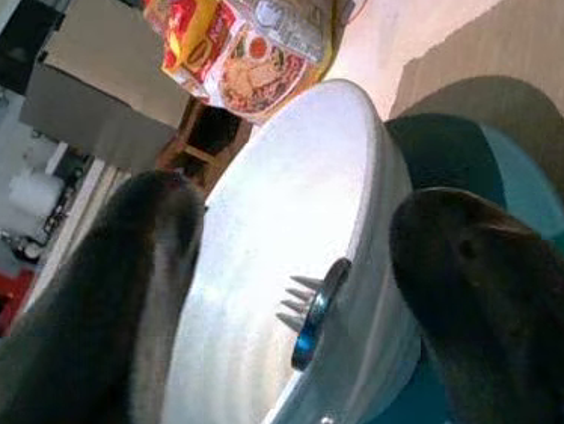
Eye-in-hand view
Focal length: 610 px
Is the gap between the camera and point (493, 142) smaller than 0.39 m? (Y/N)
Y

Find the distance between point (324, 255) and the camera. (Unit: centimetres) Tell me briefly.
From the lens, point (324, 255) is about 26.0 cm away.

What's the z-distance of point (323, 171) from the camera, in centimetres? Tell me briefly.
Measured from the camera, point (323, 171) is 24.2 cm away.

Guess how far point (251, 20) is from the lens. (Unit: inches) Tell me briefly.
Along the camera's viewing axis, point (251, 20) is 16.3 in out.

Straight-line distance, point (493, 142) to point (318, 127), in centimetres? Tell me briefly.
The estimated distance from point (318, 127) to point (493, 142) is 7.0 cm.

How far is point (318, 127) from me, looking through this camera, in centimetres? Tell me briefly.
Along the camera's viewing axis, point (318, 127) is 22.9 cm out.

